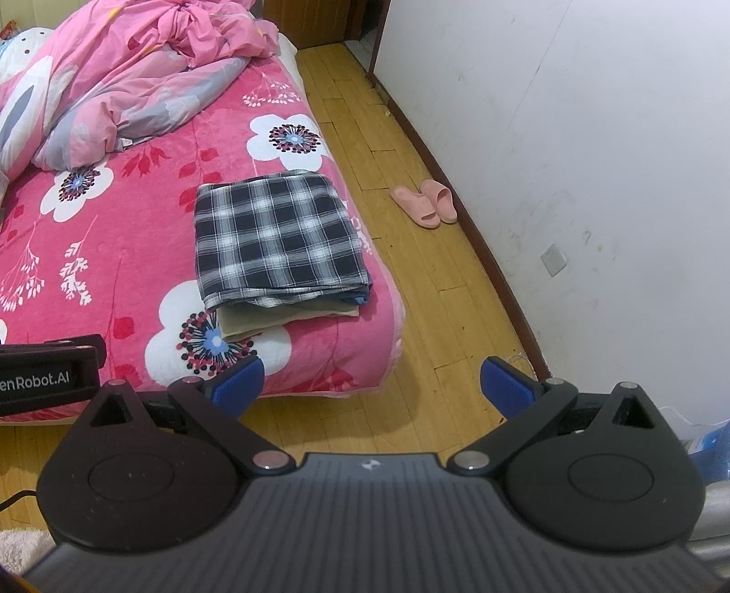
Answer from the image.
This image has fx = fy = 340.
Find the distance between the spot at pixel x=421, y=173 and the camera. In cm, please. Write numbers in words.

One hundred fifty-four centimetres.

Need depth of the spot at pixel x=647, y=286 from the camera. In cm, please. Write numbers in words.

Sixty-six centimetres.

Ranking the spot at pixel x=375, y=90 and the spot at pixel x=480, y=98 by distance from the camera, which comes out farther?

The spot at pixel x=375, y=90.

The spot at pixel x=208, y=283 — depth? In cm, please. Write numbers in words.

Forty-three centimetres.

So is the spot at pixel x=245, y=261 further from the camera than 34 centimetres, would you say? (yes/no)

Yes.

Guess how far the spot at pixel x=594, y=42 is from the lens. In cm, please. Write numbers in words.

Fifty-eight centimetres.

